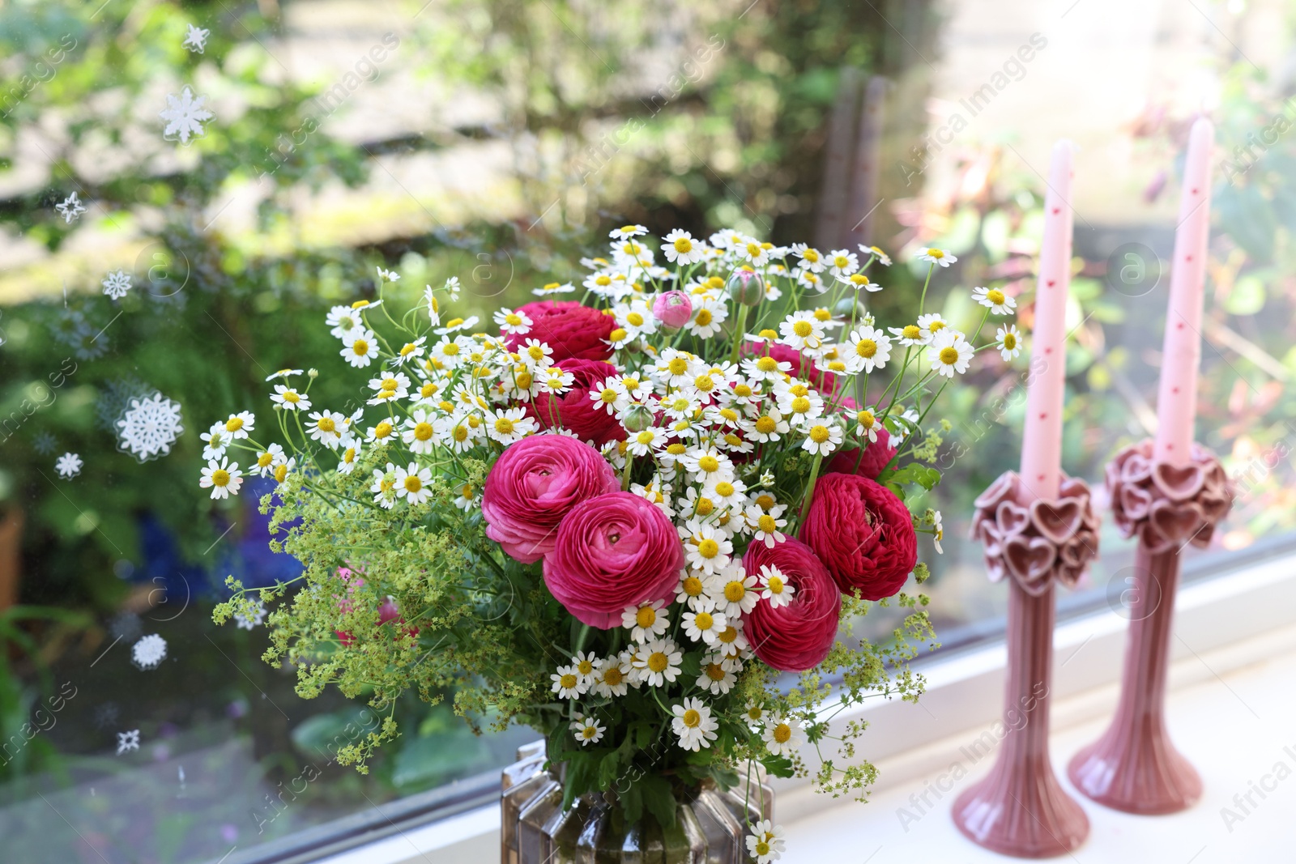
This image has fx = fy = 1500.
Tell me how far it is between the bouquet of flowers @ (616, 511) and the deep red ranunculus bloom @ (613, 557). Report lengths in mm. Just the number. 22
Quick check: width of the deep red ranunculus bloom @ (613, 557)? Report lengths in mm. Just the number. 60
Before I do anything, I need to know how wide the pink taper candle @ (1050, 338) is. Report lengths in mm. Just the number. 20
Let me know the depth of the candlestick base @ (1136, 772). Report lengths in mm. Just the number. 1021
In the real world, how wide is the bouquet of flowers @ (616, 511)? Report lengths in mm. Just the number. 332
